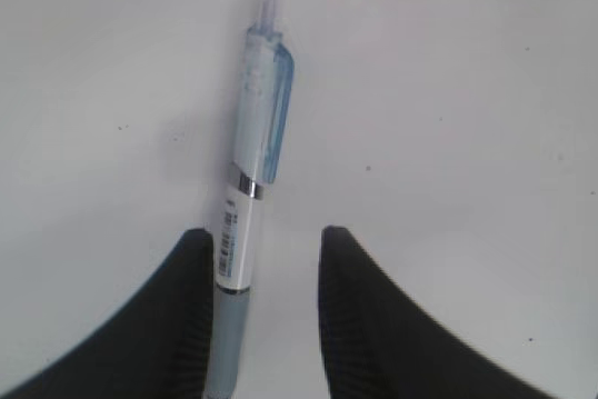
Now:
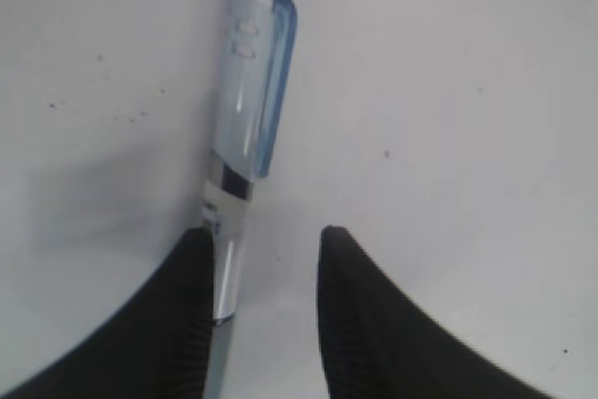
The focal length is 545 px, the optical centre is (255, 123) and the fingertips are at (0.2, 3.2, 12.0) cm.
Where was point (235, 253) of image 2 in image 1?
[249, 238]
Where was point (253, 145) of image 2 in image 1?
[262, 160]
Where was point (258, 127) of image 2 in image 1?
[265, 146]
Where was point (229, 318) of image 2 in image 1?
[246, 289]
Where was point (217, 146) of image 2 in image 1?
[235, 158]
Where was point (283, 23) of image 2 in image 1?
[284, 69]
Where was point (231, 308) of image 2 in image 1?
[247, 282]
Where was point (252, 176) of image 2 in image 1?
[262, 182]
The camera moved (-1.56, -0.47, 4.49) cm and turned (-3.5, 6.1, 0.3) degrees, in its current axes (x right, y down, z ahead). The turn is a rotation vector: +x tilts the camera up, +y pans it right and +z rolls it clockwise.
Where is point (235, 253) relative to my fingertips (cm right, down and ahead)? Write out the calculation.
Same point in image 1: (249, 238)
Lens distortion: small
Without the rotation = (249, 238) rotated by (3.5, -6.1, -0.3) degrees = (192, 204)
Parallax in y = 204 - 253 = -49 px
Pixels from centre = 204 - 123 = 81 px
Depth = (focal length * move down - pixels from centre * move ahead) / parallax = (545 * (-0.47) - 81 * 4.49) / (-49) = (-256.15 - 363.69) / (-49) = -619.84 / (-49) = 12.6 cm
Right of the camera = (x - centre x) * depth / focal length = (235 - 255) * 12.6 / 545 = -0.5 cm
Down from the camera = (y - centre y) * depth / focal length = (253 - 123) * 12.6 / 545 = 3.0 cm
Offset = (right, down, depth) - fingertips = (-0.5, 3.0, 12.6) - (0.2, 3.2, 12.0) = (-0.7, -0.2, 0.6) cm
If I closed now, would that point be between the fingertips? maybe
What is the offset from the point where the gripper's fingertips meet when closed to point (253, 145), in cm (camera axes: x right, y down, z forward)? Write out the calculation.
Same point in image 1: (262, 160)
Lens distortion: small
Without the rotation = (262, 160) rotated by (3.5, -6.1, -0.3) degrees = (204, 127)
Parallax in x = 204 - 253 = -49 px
Pixels from centre = 204 - 255 = -51 px
Depth = (focal length * move right - pixels from centre * move ahead) / parallax = (545 * (-1.56) - (-51) * 4.49) / (-49) = (-850.2 - (-228.99)) / (-49) = -621.21 / (-49) = 12.7 cm
Right of the camera = (x - centre x) * depth / focal length = (253 - 255) * 12.7 / 545 = 0.0 cm
Down from the camera = (y - centre y) * depth / focal length = (145 - 123) * 12.7 / 545 = 0.5 cm
Offset = (right, down, depth) - fingertips = (0.0, 0.5, 12.7) - (0.2, 3.2, 12.0) = (-0.2, -2.7, 0.7) cm
If I closed now, would that point be between the fingertips? no
